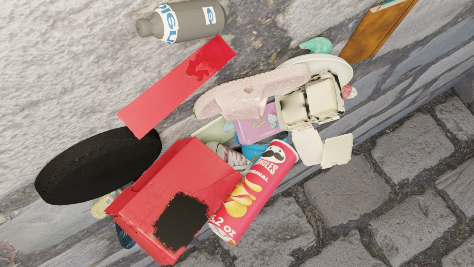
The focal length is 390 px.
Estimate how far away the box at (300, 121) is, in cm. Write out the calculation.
Edges: (316, 74), (339, 165)
Real size across the line of sight ≈ 19.2 cm
Apparent size = √((339 − 316)² + (165 − 74)²) = 94 px
Distance = focal length × real size ÷ apparent size = 390 × 19.2 ÷ 94 = 79.7 cm
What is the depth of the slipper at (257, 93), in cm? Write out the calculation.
Edges: (193, 108), (311, 76)
Real size across the line of sight ≈ 23.3 cm
Apparent size = √((311 − 193)² + (108 − 76)²) = 122 px
Distance = focal length × real size ÷ apparent size = 390 × 23.3 ÷ 122 = 74.5 cm
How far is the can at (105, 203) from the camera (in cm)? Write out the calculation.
Edges: (118, 188), (100, 219)
Real size across the line of sight ≈ 8.0 cm
Apparent size = √((118 − 100)² + (219 − 188)²) = 36 px
Distance = focal length × real size ÷ apparent size = 390 × 8.0 ÷ 36 = 86.7 cm
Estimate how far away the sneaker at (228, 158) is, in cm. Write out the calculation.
Edges: (209, 141), (247, 173)
Real size across the line of sight ≈ 12.4 cm
Apparent size = √((247 − 209)² + (173 − 141)²) = 50 px
Distance = focal length × real size ÷ apparent size = 390 × 12.4 ÷ 50 = 96.7 cm
